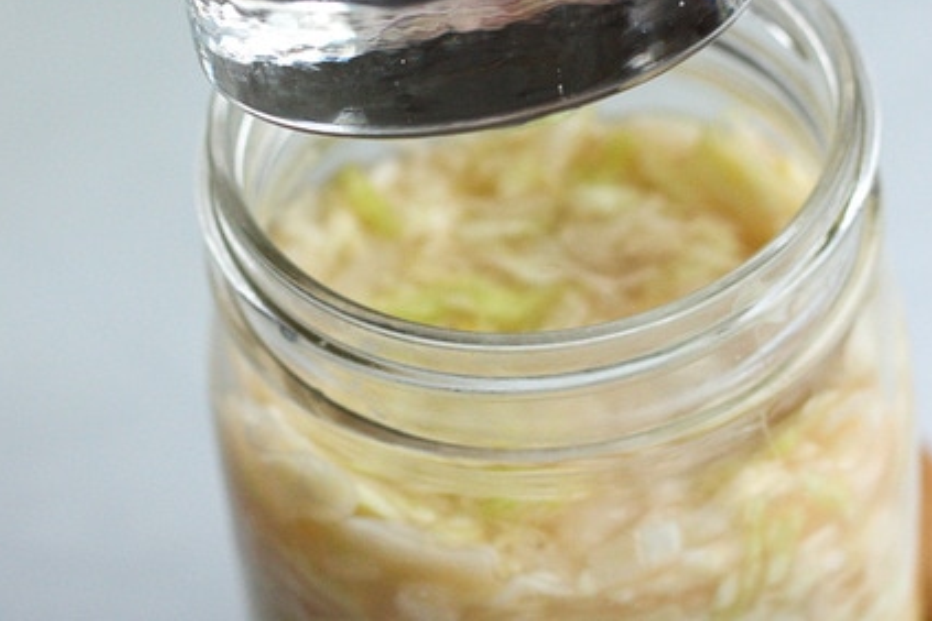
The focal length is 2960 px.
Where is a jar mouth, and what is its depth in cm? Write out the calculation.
Pixel: (615, 342)
Endpoints: (258, 309), (873, 150)
Span in the image = √((873 - 258)² + (309 - 150)²) = 635 px
Actual span ≈ 7.8 cm
Depth = focal length · actual span / span in the image = 2960 · 7.8 / 635 = 36.4 cm
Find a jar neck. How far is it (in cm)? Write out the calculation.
Pixel: (613, 355)
Endpoints: (263, 349), (878, 210)
Span in the image = √((878 - 263)² + (349 - 210)²) = 631 px
Actual span ≈ 7.7 cm
Depth = focal length · actual span / span in the image = 2960 · 7.7 / 631 = 36.1 cm
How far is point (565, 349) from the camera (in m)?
0.35
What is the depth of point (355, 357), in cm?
36.0
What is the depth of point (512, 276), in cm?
40.2
